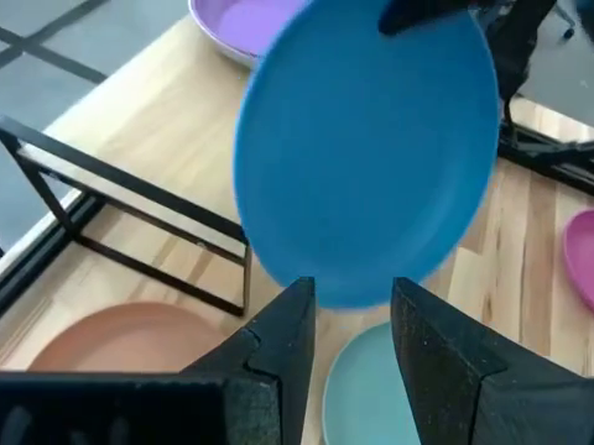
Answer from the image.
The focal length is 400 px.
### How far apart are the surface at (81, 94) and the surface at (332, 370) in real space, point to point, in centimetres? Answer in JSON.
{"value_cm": 177.4}

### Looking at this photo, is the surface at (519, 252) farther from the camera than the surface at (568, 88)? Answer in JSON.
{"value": false}

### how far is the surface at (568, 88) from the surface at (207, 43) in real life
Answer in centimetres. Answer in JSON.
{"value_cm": 243.6}

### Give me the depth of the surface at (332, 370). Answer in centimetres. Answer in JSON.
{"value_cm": 38.9}

